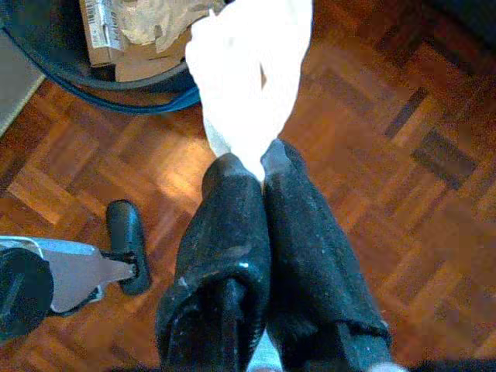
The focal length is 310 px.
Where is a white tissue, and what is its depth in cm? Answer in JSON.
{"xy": [256, 35], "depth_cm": 8.9}
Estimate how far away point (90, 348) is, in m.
0.674
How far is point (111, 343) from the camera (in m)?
0.670
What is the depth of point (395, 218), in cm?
64.9
